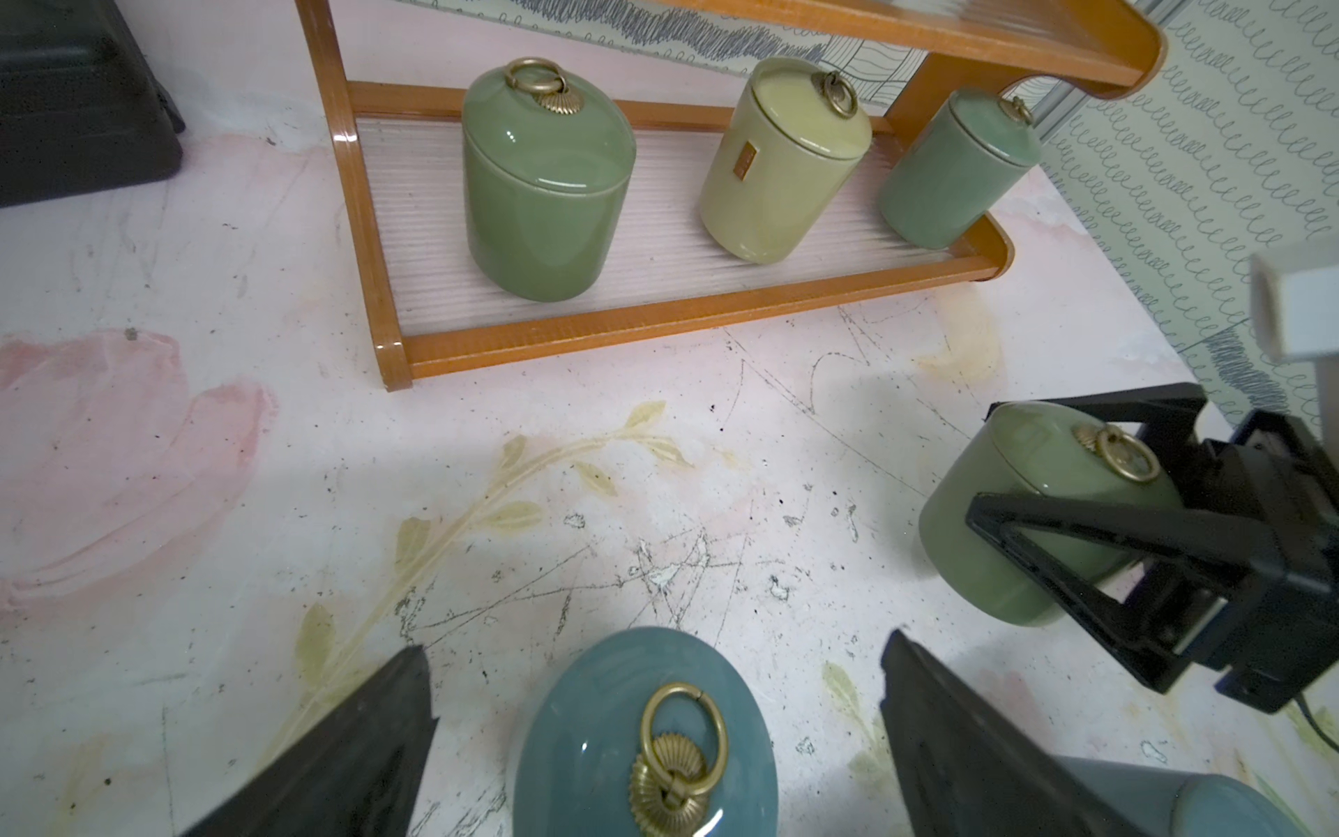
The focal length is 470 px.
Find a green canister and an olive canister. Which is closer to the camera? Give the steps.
Green canister: pixel (973, 152), depth ≈ 33.5 cm
Olive canister: pixel (551, 146), depth ≈ 19.0 cm
Compare the depths: 19.0 < 33.5
Closer to the camera: olive canister
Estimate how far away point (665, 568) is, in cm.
23.2
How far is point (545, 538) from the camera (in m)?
0.220
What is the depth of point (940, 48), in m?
0.222
